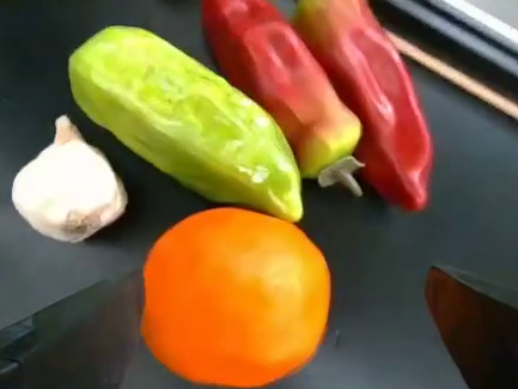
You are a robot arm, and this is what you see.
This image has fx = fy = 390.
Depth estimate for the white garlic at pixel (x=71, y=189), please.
I'd say 0.164 metres.
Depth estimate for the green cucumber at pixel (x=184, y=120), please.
I'd say 0.163 metres.
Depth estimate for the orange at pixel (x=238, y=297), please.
I'd say 0.131 metres.
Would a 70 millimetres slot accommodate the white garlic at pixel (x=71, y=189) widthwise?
yes
